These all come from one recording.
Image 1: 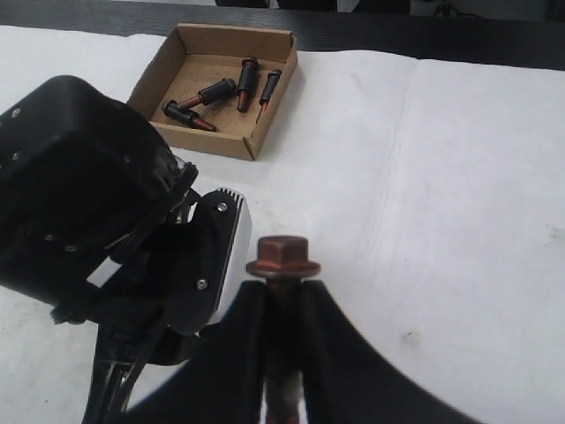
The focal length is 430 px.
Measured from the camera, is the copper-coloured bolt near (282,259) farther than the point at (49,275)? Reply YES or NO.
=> NO.
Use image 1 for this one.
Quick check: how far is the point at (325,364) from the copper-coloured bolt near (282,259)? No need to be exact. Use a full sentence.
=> Going straight from the point at (325,364) to the copper-coloured bolt near (282,259) covers 37 millimetres.
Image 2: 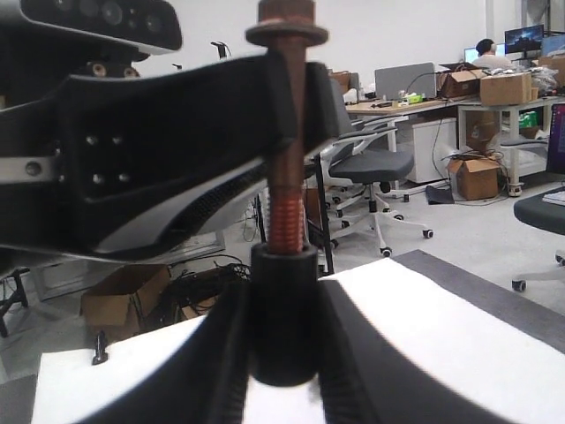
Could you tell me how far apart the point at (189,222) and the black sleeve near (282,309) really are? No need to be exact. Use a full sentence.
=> Measured point to point, the point at (189,222) and the black sleeve near (282,309) are 61 millimetres apart.
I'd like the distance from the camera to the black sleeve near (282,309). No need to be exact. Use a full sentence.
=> In this image, the depth of the black sleeve near (282,309) is roughly 104 millimetres.
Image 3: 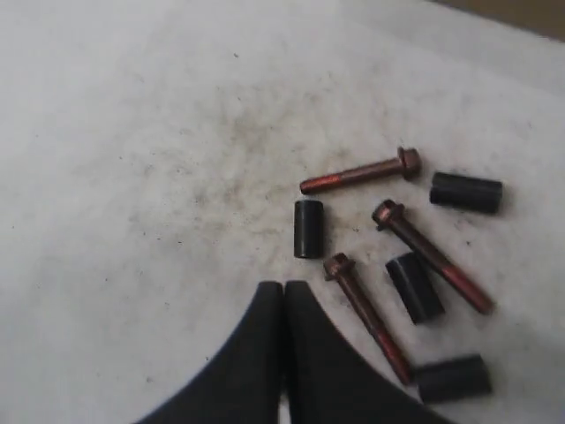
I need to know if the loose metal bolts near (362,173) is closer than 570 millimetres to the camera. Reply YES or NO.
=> YES.
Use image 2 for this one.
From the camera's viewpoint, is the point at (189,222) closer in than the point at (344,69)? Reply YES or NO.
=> YES.
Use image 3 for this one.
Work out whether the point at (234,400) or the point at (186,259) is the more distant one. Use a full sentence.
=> Given the point at (234,400) and the point at (186,259), the farther one from the lens is the point at (186,259).
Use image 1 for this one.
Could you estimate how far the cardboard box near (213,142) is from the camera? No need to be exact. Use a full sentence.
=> From the lens, the cardboard box near (213,142) is about 444 millimetres away.
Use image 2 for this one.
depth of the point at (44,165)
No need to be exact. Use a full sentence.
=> The point at (44,165) lies at roughly 137 millimetres from the camera.
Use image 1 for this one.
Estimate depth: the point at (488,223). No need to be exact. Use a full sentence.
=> The camera is separated from the point at (488,223) by 369 millimetres.
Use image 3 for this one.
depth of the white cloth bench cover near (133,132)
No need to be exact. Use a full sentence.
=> The depth of the white cloth bench cover near (133,132) is 348 millimetres.
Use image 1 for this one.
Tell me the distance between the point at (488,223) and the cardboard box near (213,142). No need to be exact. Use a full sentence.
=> The actual distance between the point at (488,223) and the cardboard box near (213,142) is close to 269 millimetres.
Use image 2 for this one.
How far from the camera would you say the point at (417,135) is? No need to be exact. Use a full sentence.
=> The point at (417,135) lies at roughly 3391 millimetres from the camera.
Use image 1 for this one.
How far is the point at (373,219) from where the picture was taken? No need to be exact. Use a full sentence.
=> The camera is separated from the point at (373,219) by 392 millimetres.
